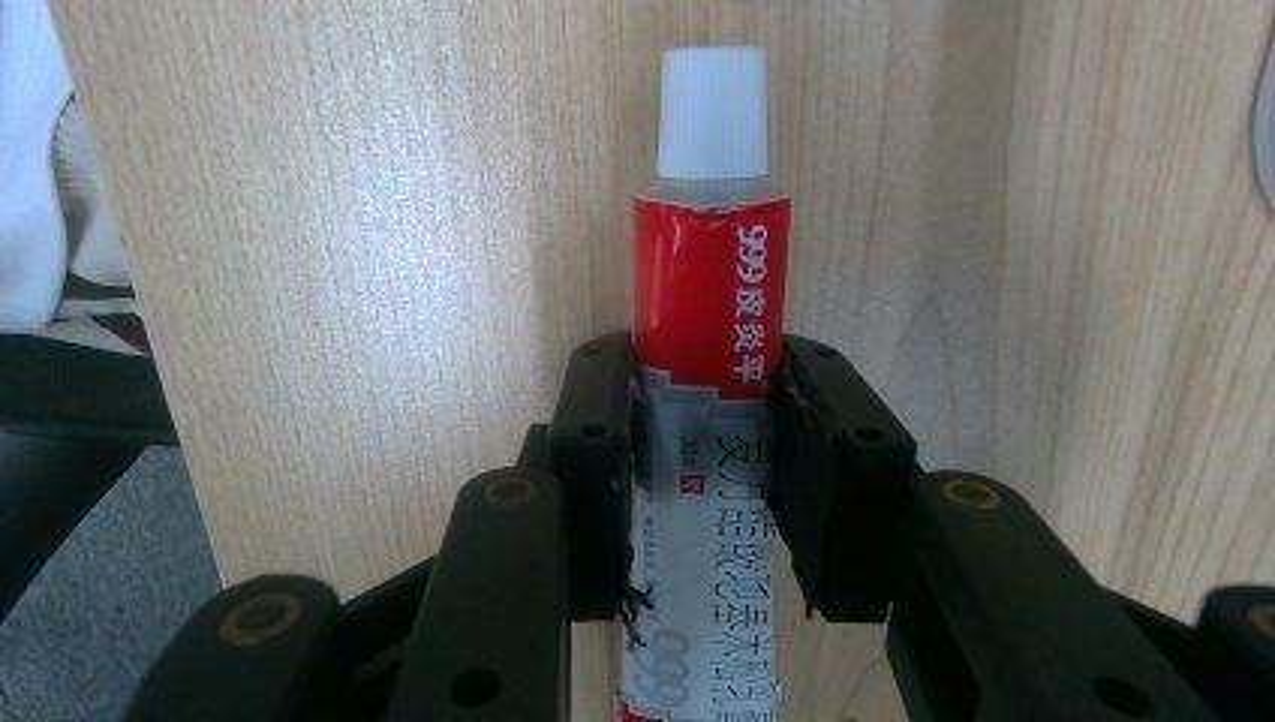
[request] Relative to the photo, should the tube be pushed down or up so it arrives at the white cap at <717, 115>?
[reply] Up.
[request] Robot gripper fingers open to 22 millimetres: is the white cap at <717, 115> too wide to fit between them?
[reply] No.
